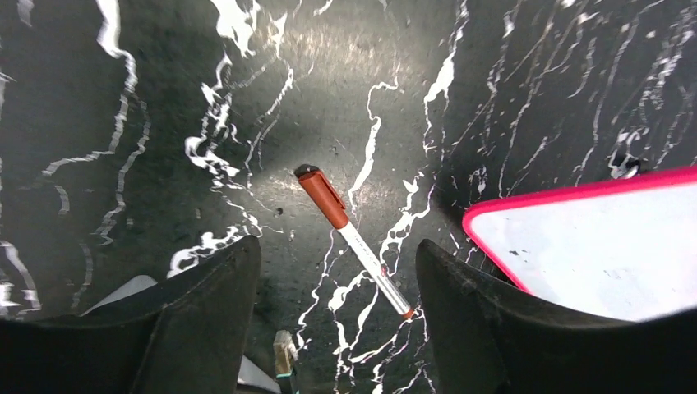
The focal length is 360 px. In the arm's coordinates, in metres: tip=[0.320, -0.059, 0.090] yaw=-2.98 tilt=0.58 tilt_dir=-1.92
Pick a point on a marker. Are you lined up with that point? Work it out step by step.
Marker: pixel (353, 241)
Where the gripper would land: (301, 188)
Offset right in the image ~ 0.033 m
Offset up in the image ~ -0.040 m
Image right, in the arm's axes = (cos(yaw), sin(yaw)) = (cos(-2.98), sin(-2.98)) = (-0.987, -0.161)
Image up, in the arm's axes = (-sin(yaw), cos(yaw)) = (0.161, -0.987)
Move = offset right * image right + offset up * image up = 0.033 * (-0.987, -0.161) + (-0.040) * (0.161, -0.987) = (-0.039, 0.034) m
New position = tip + move = (0.320, -0.059) + (-0.039, 0.034) = (0.281, -0.025) m
Length of the move = sqrt((-0.039)**2 + 0.034**2) = 0.052 m
Lined up (within 0.02 m)? 0.052 >= 0.02, so no
